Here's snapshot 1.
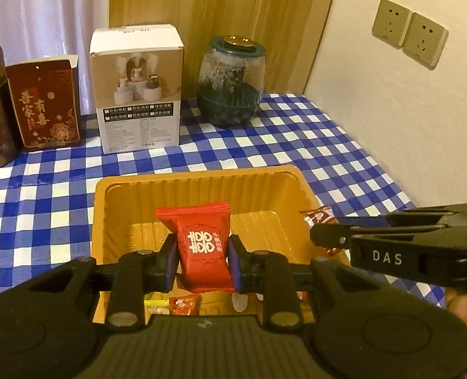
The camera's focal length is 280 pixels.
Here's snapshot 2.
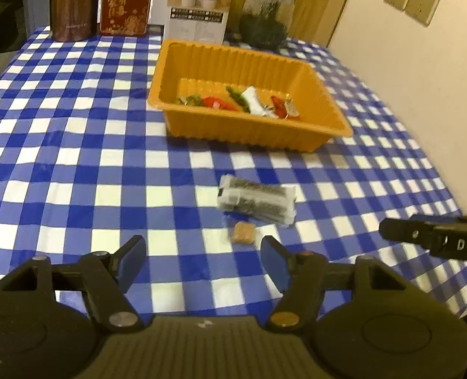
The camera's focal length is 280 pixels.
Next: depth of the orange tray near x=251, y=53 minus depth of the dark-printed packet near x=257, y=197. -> 5.9 in.
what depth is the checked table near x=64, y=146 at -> 11.4 in.
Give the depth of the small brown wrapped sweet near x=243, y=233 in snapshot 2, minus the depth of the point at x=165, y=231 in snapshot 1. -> -2.9 in.
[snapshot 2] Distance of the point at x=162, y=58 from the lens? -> 14.2 in.
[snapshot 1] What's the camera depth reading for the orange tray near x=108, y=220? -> 11.3 in.
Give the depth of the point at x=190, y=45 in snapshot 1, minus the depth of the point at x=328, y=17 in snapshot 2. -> -8.3 in.
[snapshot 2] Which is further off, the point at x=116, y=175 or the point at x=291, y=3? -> The point at x=291, y=3.
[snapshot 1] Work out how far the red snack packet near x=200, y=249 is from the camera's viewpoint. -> 5.5 in.
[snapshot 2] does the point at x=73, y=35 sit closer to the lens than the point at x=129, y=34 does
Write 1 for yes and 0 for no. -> 1
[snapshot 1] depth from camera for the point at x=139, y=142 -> 17.2 in.
